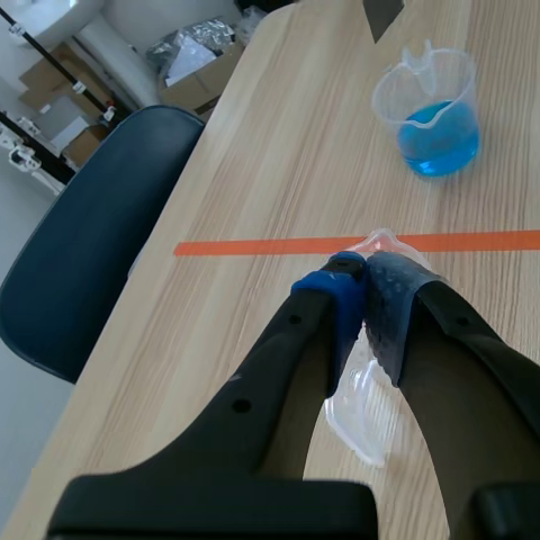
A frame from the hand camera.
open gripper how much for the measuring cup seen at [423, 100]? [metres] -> 0.089 m, roughly.
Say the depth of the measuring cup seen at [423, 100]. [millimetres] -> Roughly 448 mm from the viewpoint.
